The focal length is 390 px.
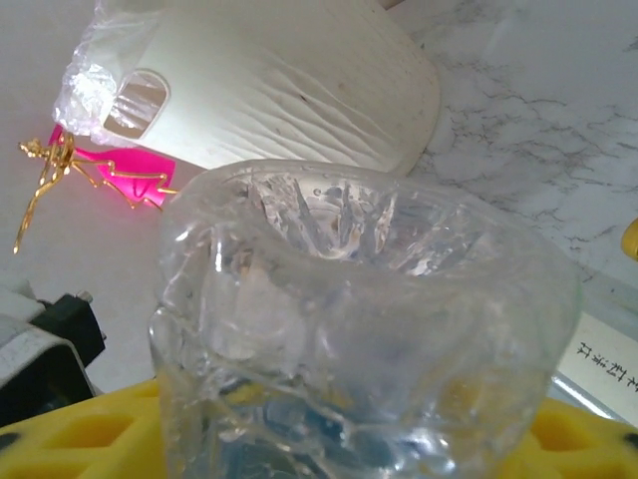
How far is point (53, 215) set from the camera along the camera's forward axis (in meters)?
0.597

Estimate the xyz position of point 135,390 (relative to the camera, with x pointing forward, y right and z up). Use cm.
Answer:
(8.0, -3.7, -3.0)

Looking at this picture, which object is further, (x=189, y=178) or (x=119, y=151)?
(x=189, y=178)

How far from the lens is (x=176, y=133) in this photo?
1.055ft

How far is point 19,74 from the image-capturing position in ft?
1.837

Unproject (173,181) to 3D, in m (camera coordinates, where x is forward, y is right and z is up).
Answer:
(0.634, -0.235, 0.100)

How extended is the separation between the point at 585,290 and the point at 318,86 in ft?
0.806

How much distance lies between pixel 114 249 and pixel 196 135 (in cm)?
41.9

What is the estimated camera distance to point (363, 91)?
34.3cm

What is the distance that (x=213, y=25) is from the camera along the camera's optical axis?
0.871ft

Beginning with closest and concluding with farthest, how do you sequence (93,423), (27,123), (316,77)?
(93,423) < (316,77) < (27,123)

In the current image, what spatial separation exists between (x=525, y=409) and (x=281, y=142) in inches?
11.98

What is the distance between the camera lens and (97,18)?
0.791 ft

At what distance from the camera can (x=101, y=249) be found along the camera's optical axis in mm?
641

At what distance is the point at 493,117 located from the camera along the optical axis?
0.353 metres

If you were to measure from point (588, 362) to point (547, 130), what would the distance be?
19.5cm

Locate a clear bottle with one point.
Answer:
(360, 329)

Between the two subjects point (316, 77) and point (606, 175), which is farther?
point (316, 77)
